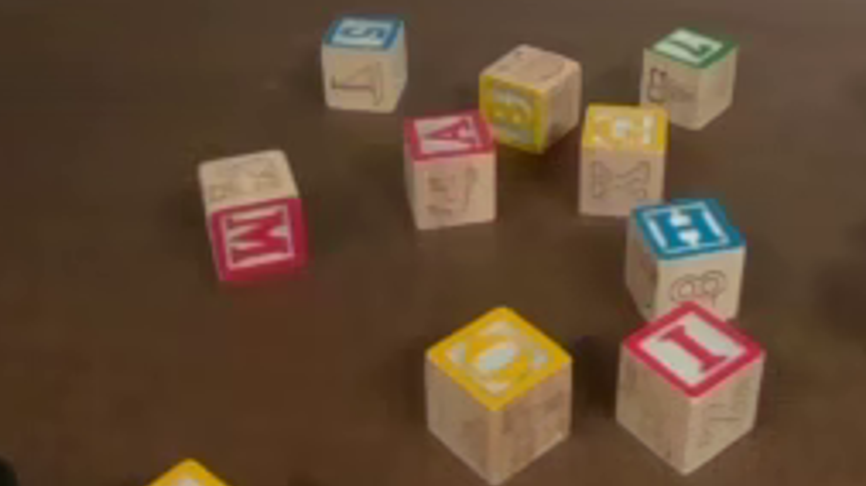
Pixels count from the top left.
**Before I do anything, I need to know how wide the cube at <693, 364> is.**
I'd say 43 millimeters.

